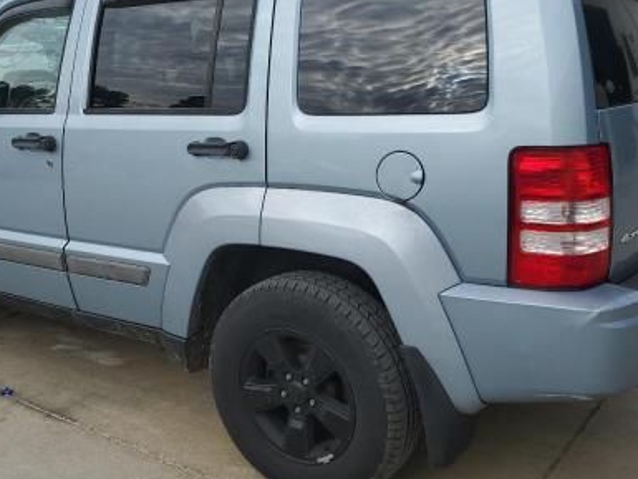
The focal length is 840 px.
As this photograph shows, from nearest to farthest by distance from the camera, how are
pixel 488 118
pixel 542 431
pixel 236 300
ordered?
pixel 488 118 → pixel 236 300 → pixel 542 431

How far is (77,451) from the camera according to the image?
3.31 meters

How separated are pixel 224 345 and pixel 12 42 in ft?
5.81

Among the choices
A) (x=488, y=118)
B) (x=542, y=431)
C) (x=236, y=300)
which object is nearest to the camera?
(x=488, y=118)

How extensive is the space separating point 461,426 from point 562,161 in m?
0.90

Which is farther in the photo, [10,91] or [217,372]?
[10,91]

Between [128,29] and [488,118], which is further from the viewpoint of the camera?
[128,29]

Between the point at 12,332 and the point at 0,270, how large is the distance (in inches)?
40.4

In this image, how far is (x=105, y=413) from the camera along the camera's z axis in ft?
12.0

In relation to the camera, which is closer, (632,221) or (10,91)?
(632,221)

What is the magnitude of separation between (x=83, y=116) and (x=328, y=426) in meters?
1.54

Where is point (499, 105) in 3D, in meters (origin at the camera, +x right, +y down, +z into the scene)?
(0.50, -0.37, 2.39)

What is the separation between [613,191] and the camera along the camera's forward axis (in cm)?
245

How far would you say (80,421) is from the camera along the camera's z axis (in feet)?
11.7

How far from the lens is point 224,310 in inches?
123

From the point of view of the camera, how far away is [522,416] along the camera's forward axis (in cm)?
363

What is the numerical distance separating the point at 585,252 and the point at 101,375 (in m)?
2.52

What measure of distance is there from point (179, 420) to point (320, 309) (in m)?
1.20

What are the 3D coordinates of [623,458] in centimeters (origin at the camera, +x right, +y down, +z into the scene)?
(115, 83, 329)

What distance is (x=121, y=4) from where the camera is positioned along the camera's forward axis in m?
3.28

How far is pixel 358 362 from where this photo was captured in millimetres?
2666

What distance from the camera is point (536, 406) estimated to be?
12.2 ft

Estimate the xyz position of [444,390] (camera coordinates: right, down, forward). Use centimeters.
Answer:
(38, 46, 261)
